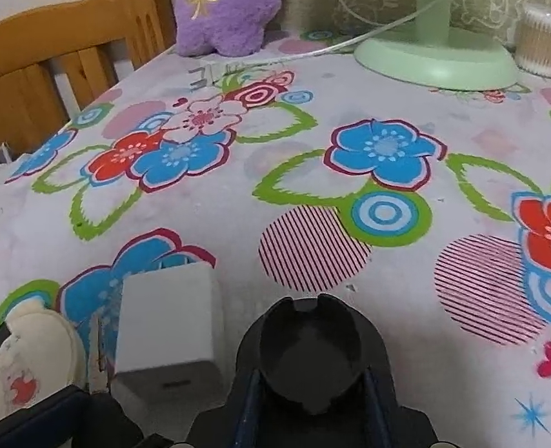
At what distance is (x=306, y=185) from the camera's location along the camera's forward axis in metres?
0.225

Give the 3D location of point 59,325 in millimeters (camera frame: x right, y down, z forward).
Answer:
(-102, 44, 163)

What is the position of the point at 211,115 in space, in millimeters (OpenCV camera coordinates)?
(-52, -88, 311)

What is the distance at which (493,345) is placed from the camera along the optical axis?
0.136m

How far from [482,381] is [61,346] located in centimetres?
17.7

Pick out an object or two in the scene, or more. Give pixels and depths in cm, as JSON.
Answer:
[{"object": "black holder", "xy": [311, 372], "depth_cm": 12.2}]

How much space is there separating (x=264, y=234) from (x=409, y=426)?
0.426ft

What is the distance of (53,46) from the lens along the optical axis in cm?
56.6

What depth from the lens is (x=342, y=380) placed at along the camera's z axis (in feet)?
0.387

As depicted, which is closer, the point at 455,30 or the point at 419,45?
the point at 419,45

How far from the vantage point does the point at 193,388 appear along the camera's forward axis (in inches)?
5.37

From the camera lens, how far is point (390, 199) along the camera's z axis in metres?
0.209

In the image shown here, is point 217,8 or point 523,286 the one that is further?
point 217,8

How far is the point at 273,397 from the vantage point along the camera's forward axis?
112 mm

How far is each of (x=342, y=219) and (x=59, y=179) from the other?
0.730 feet

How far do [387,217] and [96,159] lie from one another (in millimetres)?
224

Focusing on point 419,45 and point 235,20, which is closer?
point 419,45

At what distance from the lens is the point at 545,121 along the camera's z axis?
0.266 metres
